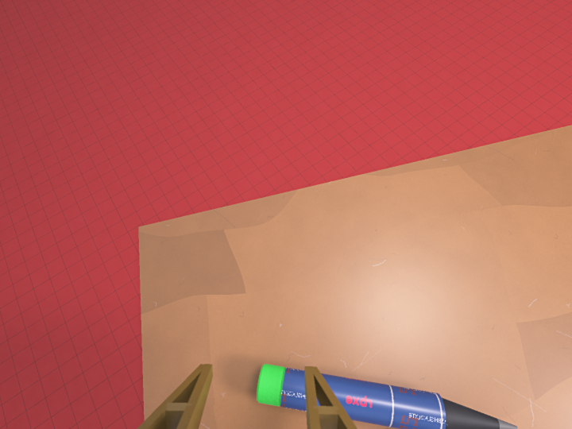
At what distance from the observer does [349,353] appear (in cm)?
17.6

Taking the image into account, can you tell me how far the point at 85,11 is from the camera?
32.9 centimetres

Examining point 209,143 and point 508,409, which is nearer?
point 508,409

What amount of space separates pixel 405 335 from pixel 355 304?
32mm

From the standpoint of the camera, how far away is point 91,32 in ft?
1.030

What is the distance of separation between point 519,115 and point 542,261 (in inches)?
4.60

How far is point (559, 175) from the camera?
21.4 centimetres

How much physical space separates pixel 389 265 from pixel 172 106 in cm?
21.5

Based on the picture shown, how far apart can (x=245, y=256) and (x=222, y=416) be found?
9.0cm

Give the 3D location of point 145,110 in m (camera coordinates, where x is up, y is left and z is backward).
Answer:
(0.088, 0.120, -0.265)

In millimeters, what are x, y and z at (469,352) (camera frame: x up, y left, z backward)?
(-77, -102, -173)

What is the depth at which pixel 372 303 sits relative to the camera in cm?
18.7

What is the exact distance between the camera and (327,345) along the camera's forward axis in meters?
0.179

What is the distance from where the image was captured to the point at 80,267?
209 millimetres

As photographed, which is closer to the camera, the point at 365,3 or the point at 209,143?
the point at 209,143

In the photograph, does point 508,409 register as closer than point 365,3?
Yes

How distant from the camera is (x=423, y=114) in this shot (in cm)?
24.4
